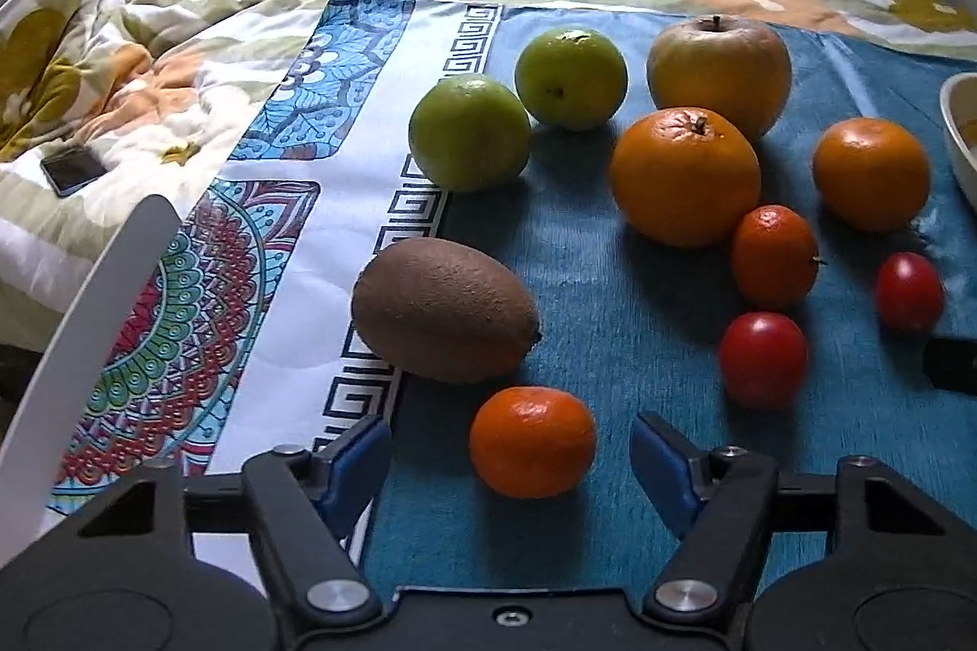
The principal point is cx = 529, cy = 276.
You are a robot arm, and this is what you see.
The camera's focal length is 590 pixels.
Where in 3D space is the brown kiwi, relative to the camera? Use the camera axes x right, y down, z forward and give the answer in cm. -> [-2.4, 0.6, 18.7]
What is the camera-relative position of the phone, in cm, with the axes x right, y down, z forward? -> [-61.2, -17.4, 63.9]
